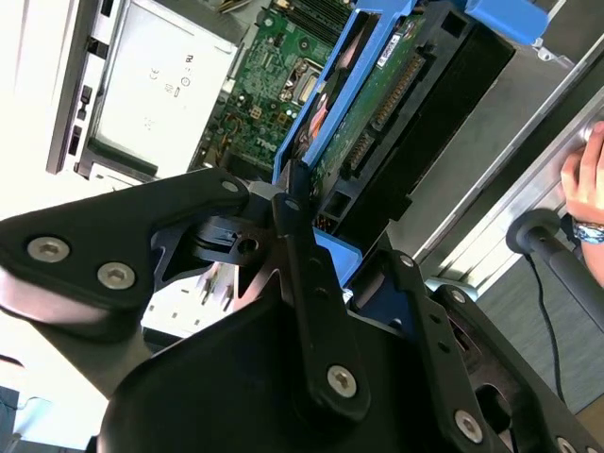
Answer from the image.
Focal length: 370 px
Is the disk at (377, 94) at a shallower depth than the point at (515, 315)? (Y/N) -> Y
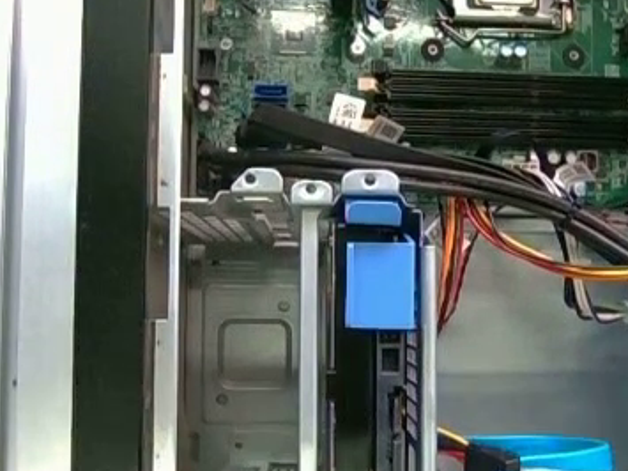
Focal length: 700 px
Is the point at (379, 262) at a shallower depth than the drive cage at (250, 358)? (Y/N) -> Y
